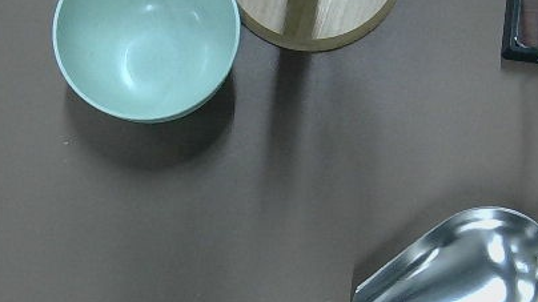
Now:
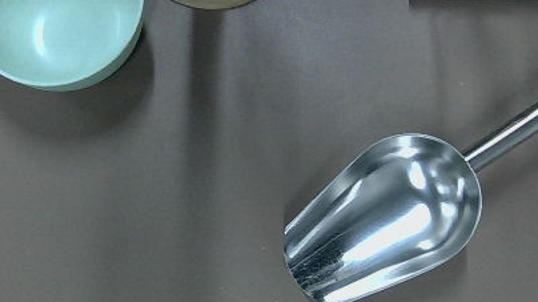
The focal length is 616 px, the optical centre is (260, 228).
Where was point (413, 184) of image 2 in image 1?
[491, 257]
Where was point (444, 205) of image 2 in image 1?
[521, 283]
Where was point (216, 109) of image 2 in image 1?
[294, 155]
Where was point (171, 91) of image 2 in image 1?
[250, 130]
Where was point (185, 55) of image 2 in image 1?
[268, 95]
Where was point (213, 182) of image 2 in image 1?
[284, 229]
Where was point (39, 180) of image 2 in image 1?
[107, 207]
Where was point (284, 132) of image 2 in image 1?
[361, 185]
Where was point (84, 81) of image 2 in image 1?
[165, 117]
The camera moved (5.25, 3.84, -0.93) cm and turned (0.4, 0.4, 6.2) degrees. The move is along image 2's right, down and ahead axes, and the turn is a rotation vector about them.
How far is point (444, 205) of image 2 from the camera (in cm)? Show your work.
In image 1: (521, 283)
Lens distortion: small
With the camera's turn undone = (521, 283) rotated by (-0.4, -0.4, -6.2) degrees = (521, 259)
Parallax in x = 521 - 444 = 77 px
Pixels from centre = 521 - 260 = 261 px
Depth = (focal length × move right - pixels from centre × move ahead) / parallax = (616 × 5.25 - 261 × (-0.93)) / 77 = (3234 - (-242.73)) / 77 = 3476.73 / 77 = 45.2 cm
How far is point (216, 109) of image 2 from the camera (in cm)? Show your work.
In image 1: (294, 155)
Lens distortion: small
With the camera's turn undone = (294, 155) rotated by (-0.4, -0.4, -6.2) degrees = (282, 156)
Parallax in x = 282 - 216 = 66 px
Pixels from centre = 282 - 260 = 22 px
Depth = (focal length × move right - pixels from centre × move ahead) / parallax = (616 × 5.25 - 22 × (-0.93)) / 66 = (3234 - (-20.46)) / 66 = 3254.46 / 66 = 49.3 cm
